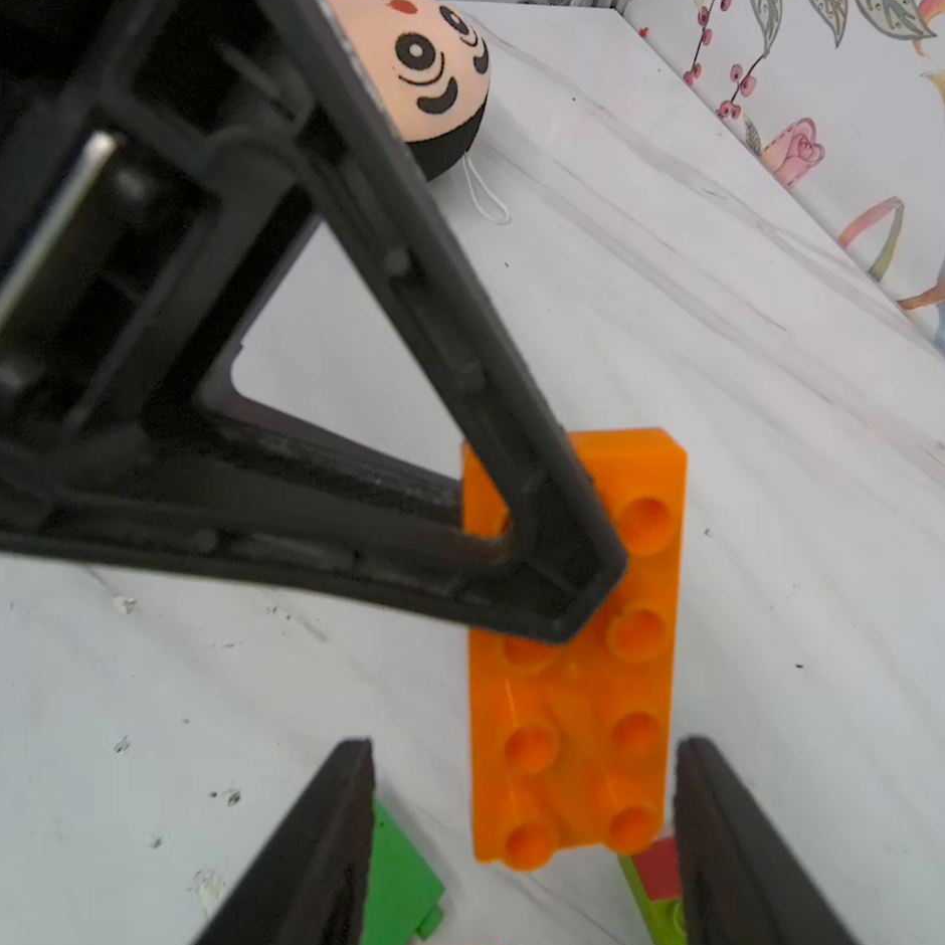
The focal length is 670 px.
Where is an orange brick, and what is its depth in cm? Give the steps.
Location: (568, 708)
Opposite edges: (470, 642), (673, 654)
Size in the image = sqrt((673 - 470)**2 + (654 - 642)**2) = 203 px
Physical size ~ 2.8 cm
Depth = focal length * physical size / size in the image = 670 * 2.8 / 203 = 9.2 cm
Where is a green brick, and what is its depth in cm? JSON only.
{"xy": [400, 900], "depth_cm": 20.2}
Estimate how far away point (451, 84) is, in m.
0.366
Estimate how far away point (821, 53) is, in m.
0.562
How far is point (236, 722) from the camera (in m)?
0.231
